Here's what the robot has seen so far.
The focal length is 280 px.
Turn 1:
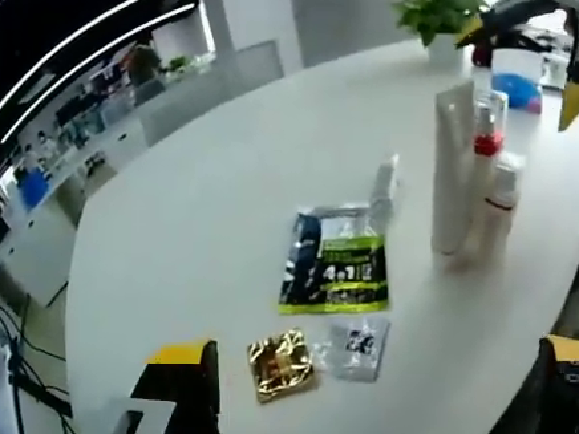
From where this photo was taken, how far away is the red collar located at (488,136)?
18.4 cm.
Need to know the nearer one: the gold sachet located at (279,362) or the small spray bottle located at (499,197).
The small spray bottle.
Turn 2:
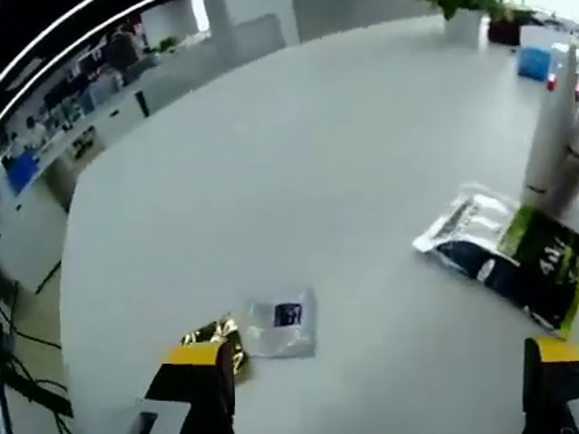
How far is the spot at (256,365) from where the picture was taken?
20.1 cm.
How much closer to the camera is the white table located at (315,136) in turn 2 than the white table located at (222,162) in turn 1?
20.4 cm.
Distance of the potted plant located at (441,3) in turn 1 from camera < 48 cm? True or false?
False.
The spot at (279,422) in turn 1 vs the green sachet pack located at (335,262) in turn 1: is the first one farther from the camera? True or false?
False.
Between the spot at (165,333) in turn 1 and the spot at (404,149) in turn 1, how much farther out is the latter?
11.6 cm.
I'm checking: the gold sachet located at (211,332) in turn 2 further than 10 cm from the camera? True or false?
True.
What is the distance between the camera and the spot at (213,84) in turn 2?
85.4 cm.
